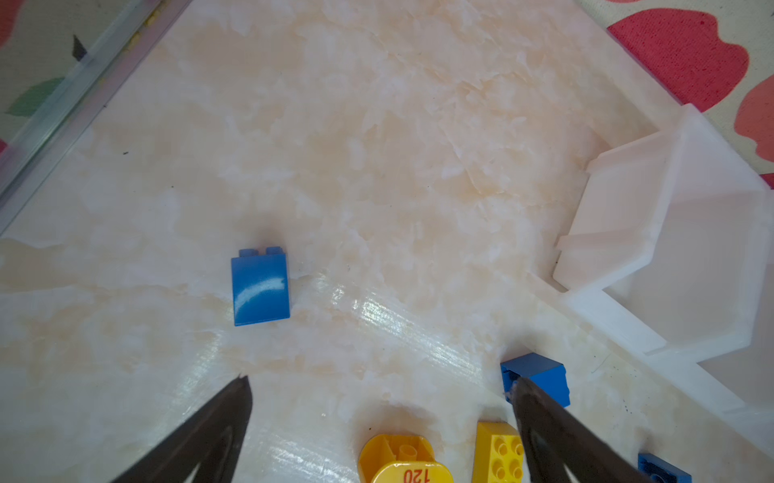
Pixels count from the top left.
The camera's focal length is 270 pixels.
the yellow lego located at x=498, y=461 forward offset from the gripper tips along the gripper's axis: 2.2 in.
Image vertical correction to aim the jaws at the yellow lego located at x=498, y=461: Down.
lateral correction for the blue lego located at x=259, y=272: Left.
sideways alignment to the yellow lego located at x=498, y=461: 3.7 in to the right.
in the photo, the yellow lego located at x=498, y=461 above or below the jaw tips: Below.
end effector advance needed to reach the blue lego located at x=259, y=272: 3.2 in.
